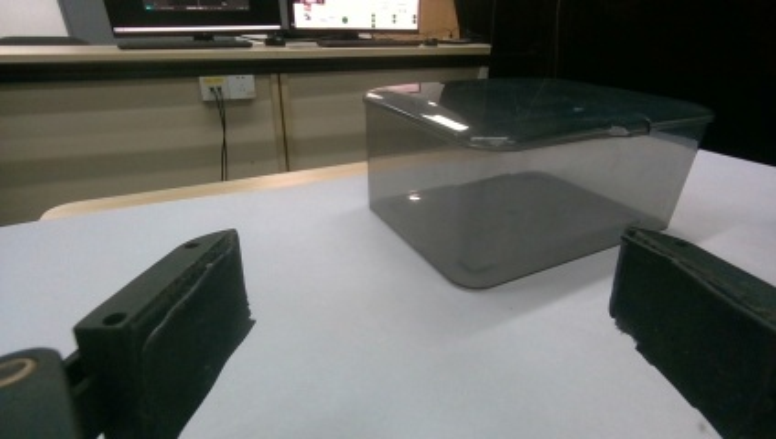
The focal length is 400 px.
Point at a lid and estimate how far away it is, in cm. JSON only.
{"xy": [515, 114], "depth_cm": 25.6}
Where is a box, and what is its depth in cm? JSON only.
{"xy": [526, 163], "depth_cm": 22.5}
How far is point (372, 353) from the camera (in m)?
0.208
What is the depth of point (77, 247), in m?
0.298
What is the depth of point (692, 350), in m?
0.071
